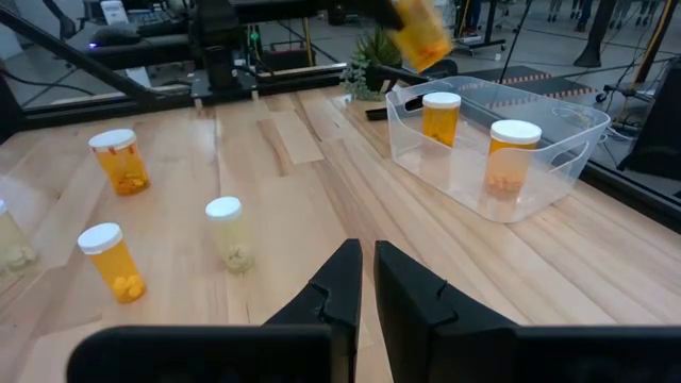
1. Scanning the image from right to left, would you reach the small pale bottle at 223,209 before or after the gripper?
After
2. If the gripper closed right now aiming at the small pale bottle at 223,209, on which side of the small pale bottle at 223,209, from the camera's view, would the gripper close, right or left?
Right
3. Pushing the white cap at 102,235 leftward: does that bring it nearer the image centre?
No
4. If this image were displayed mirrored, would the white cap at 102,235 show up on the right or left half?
Right
